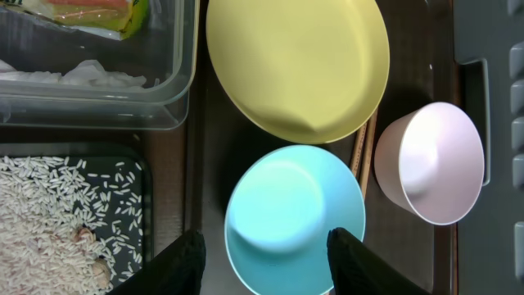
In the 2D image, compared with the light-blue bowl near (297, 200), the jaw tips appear lower.
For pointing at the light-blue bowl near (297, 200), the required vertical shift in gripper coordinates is down.
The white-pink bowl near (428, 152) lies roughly 0.28 meters from the fingertips.
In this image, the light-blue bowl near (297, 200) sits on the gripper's right.
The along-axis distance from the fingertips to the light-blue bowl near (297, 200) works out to 0.13 meters.
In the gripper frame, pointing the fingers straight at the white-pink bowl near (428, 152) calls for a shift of 0.19 meters right and 0.07 meters down.
